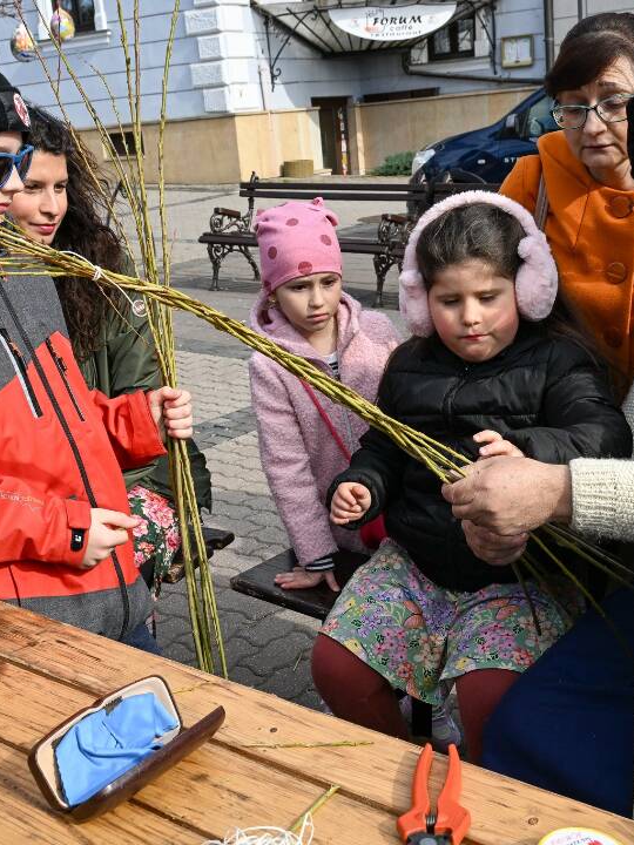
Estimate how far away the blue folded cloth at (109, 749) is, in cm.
141.1
